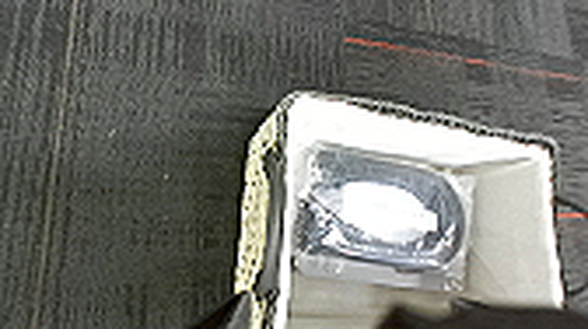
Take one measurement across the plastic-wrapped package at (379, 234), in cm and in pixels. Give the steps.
Real size ≈ 17.9 cm
Edges: (374, 282), (389, 157)
Size in pixels = √((389 − 374)² + (282 − 157)²) = 126 px
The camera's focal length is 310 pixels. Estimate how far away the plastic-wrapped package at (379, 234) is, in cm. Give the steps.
Distance = focal length × real size / size in pixels = 310 × 17.9 / 126 = 44.0 cm
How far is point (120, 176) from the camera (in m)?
0.421
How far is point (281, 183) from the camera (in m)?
0.299
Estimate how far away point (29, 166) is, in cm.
39.1
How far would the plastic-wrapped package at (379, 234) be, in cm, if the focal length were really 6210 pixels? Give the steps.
Distance = focal length × real size / size in pixels = 6210 × 17.9 / 126 = 882.2 cm
